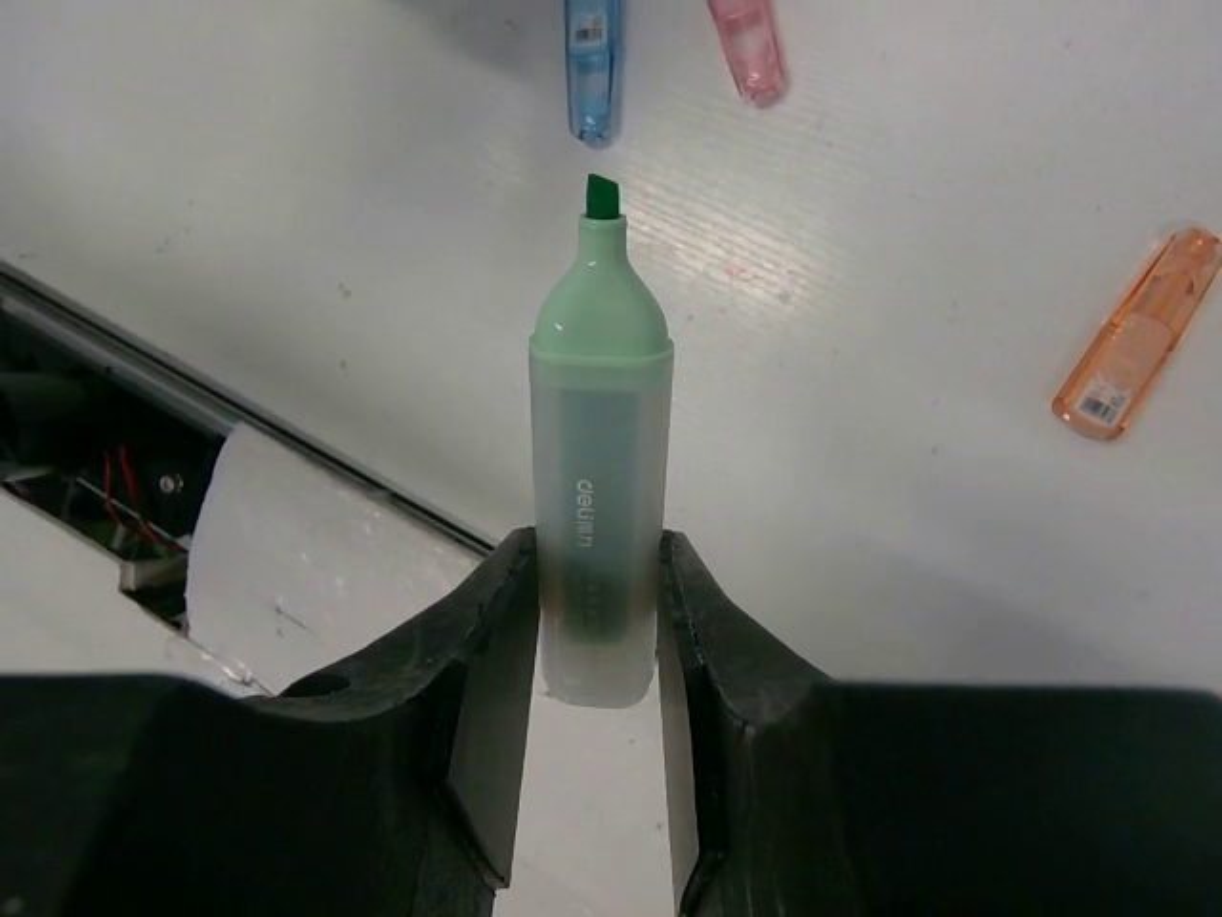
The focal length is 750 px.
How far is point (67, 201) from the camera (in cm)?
46.0
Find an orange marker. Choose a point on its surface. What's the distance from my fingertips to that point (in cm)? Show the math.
Where the fingertips would meet: pixel (597, 549), depth ≈ 14.9 cm
Orange marker: pixel (1137, 333), depth ≈ 28.7 cm
Ahead = object depth - fingertip depth = 28.7 - 14.9 = 13.8 cm
Right of the fingertips ≈ 20.3 cm
Down from the fingertips ≈ -6.5 cm
Straight-line distance = √(ahead² + right² + down²) = √(13.8² + 20.3² + (-6.5)²) = 25.4 cm
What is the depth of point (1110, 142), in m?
0.293
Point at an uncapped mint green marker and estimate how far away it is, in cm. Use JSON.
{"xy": [602, 402], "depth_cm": 12.0}
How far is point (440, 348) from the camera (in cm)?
39.1
